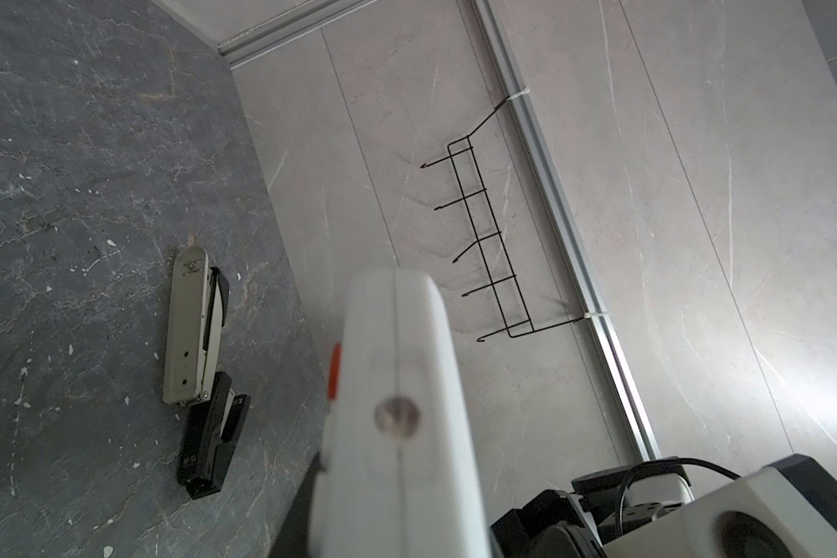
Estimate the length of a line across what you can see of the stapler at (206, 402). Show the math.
True span ≈ 22.3 cm
Opposite edges: (180, 253), (222, 487)
Span in pixels = √((222 − 180)² + (487 − 253)²) = 238 px
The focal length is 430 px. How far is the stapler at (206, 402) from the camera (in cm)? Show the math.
Distance from the camera = focal length × true span ÷ span in pixels = 430 × 22.3 ÷ 238 = 40.3 cm
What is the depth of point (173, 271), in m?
0.457
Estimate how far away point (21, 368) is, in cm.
28.6
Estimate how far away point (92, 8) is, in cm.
47.6
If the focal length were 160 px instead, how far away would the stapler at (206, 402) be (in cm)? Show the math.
Distance from the camera = focal length × true span ÷ span in pixels = 160 × 22.3 ÷ 238 = 15.0 cm
